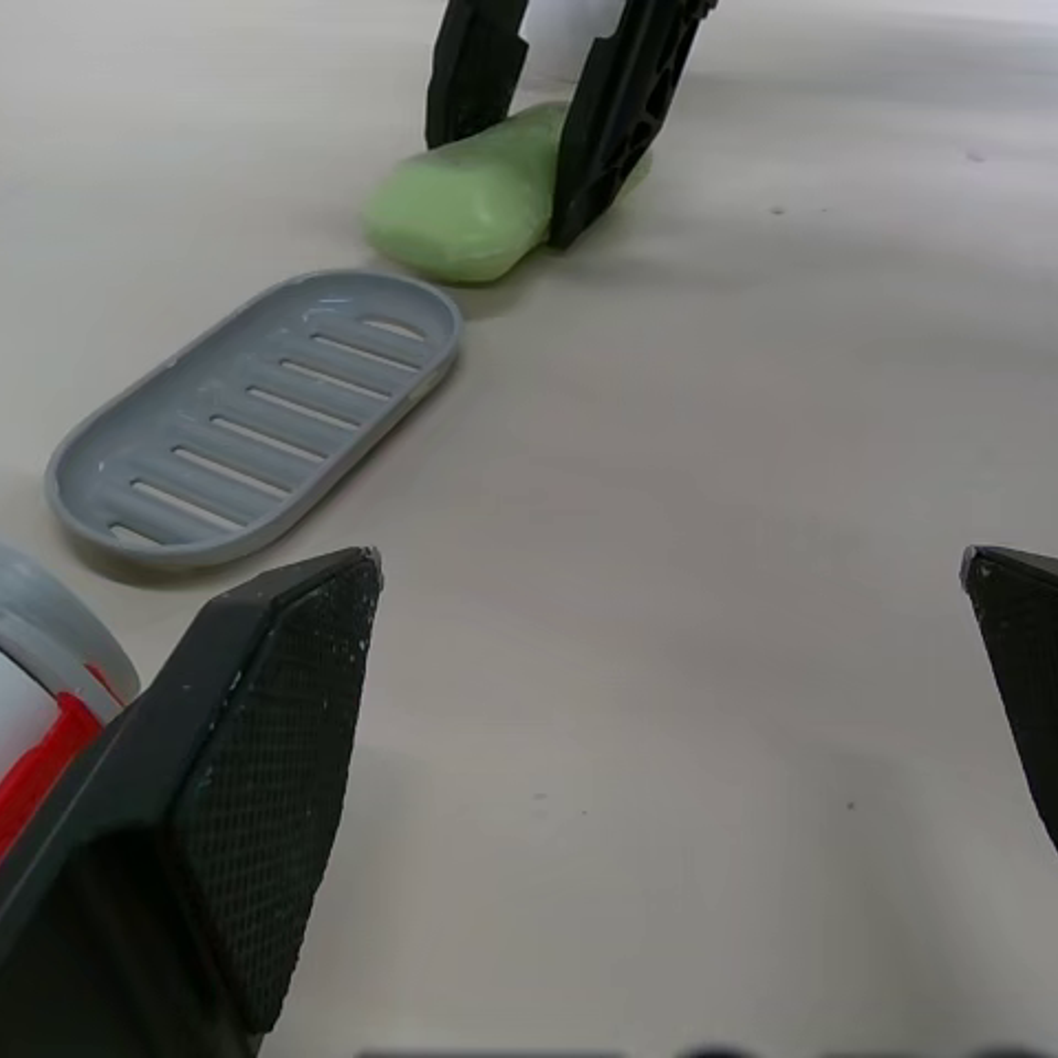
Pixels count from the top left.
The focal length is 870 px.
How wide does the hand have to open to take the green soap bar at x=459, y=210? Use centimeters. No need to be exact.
5
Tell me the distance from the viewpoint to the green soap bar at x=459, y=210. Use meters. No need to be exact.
0.22
